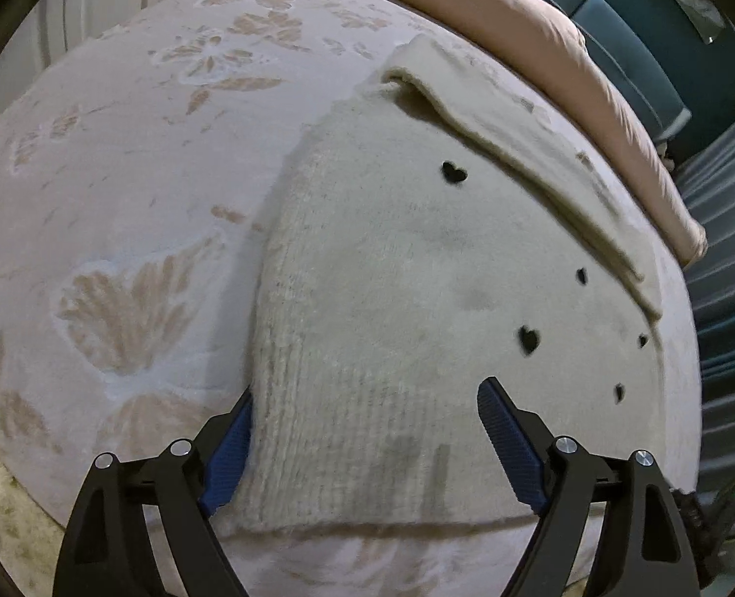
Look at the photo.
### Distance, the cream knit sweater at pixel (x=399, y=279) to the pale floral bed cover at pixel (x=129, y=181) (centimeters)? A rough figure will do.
16 cm

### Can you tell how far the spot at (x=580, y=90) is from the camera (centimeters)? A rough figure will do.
49 cm

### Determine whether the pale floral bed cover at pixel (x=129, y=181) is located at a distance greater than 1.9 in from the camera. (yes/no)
Yes

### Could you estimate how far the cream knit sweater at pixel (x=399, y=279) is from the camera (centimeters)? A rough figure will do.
15 cm

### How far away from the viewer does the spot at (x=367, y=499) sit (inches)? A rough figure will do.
4 in

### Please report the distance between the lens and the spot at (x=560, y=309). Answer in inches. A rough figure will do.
8 in

